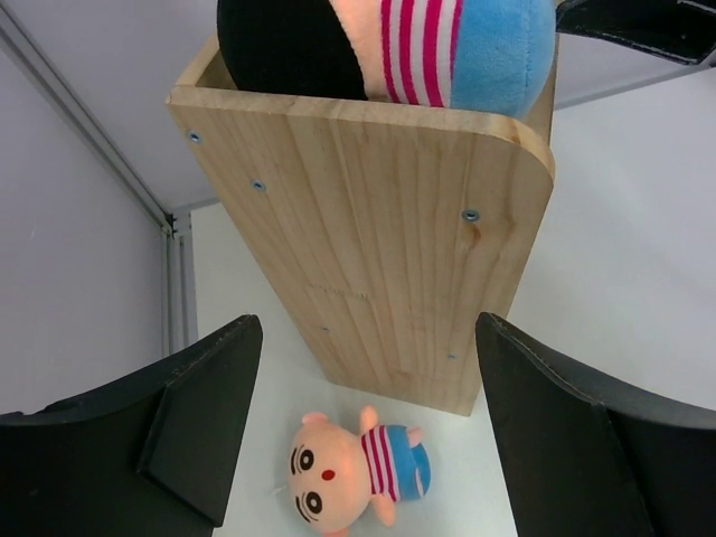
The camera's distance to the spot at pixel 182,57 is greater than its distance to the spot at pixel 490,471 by 87 millimeters.
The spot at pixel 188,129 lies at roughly 240 millimeters from the camera.
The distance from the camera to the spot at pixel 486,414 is 582 millimeters.
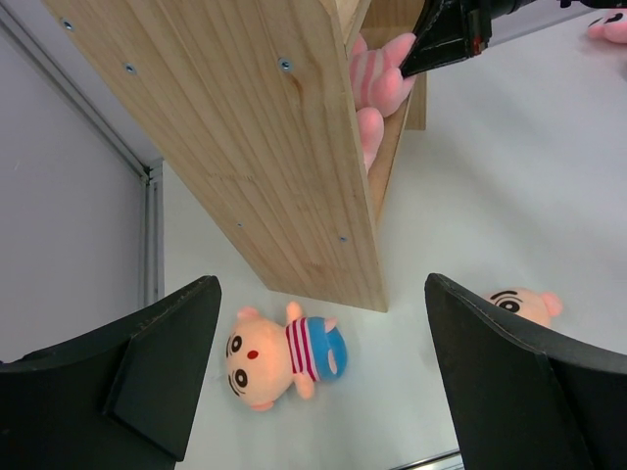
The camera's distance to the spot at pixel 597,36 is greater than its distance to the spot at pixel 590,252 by 214 millimeters.
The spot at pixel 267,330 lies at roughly 513 millimeters from the camera.
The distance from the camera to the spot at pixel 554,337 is 84 millimeters.
